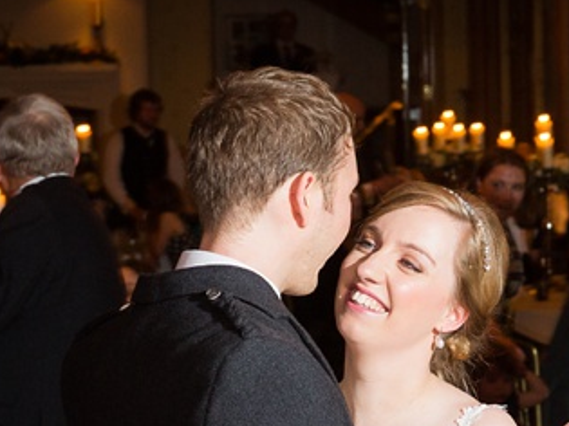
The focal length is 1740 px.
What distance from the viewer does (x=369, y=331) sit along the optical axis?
2.29 m

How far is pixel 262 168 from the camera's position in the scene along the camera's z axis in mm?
1880

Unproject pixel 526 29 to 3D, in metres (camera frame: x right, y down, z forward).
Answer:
(2.37, -1.80, 17.02)

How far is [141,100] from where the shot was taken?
44.8ft

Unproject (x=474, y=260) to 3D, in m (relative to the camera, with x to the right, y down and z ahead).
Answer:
(0.25, 0.06, 2.31)

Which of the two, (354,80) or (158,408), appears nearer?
(158,408)

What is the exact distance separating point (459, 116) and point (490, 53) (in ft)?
2.50

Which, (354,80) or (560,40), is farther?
(354,80)

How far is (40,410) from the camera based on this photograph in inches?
138

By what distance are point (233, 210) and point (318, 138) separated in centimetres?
12

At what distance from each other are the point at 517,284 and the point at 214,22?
39.1ft

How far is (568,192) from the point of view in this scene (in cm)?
843

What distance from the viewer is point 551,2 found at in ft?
53.3

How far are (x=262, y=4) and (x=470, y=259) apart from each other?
53.8 feet

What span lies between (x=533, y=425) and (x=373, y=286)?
4801mm

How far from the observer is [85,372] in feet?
6.50

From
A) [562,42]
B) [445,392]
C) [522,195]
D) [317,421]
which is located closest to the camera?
[317,421]

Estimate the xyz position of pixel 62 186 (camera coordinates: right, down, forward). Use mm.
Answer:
(-451, -52, 3610)

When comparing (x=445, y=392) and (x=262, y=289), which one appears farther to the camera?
(x=445, y=392)

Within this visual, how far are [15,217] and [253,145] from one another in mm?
1730

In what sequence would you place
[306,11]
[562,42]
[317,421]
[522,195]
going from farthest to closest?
[306,11] > [562,42] > [522,195] > [317,421]

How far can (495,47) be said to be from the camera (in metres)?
17.8

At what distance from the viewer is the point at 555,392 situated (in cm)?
623
